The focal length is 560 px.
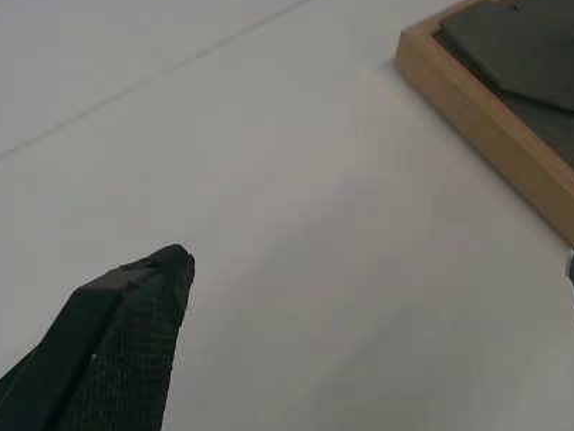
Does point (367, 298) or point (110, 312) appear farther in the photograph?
point (367, 298)

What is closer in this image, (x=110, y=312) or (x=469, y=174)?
(x=110, y=312)

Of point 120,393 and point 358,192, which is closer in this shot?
point 120,393

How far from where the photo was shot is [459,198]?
0.241 metres

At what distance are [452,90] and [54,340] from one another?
0.211m

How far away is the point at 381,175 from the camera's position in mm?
249

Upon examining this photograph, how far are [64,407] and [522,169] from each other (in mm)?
208

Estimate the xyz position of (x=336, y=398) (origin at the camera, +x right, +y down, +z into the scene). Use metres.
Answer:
(0.017, 0.063, 0.190)

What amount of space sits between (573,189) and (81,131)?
0.215m

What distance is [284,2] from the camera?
1.006 feet

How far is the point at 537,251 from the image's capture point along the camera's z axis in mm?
226

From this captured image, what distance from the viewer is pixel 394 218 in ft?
0.777

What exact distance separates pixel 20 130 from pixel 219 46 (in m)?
0.103

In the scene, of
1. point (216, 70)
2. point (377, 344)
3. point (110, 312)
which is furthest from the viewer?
point (216, 70)

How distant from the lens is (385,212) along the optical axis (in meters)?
0.239

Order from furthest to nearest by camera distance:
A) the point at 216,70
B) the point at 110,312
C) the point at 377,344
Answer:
the point at 216,70 > the point at 377,344 > the point at 110,312

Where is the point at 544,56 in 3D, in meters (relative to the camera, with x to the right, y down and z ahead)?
(0.115, -0.071, 0.241)

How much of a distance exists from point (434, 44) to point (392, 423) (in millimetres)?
162

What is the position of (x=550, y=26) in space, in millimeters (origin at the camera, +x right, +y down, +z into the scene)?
(123, -89, 252)

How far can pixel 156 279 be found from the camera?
0.089 metres

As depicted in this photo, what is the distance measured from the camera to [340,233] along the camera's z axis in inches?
9.16

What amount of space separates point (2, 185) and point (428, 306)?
18.9 cm

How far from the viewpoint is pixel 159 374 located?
0.090 meters
